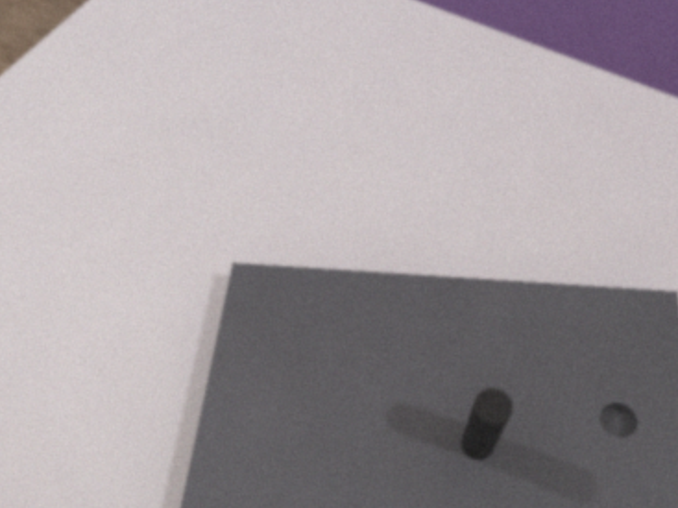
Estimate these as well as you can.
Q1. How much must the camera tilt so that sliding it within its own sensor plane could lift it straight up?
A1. 57°.

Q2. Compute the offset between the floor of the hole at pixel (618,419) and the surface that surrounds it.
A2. 0.6 centimetres.

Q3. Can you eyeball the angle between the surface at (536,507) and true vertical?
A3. 90°.

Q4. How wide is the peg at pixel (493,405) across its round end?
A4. 1.2 centimetres.

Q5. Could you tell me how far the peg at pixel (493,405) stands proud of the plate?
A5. 4.1 centimetres.

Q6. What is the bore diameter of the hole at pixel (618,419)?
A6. 1.3 centimetres.

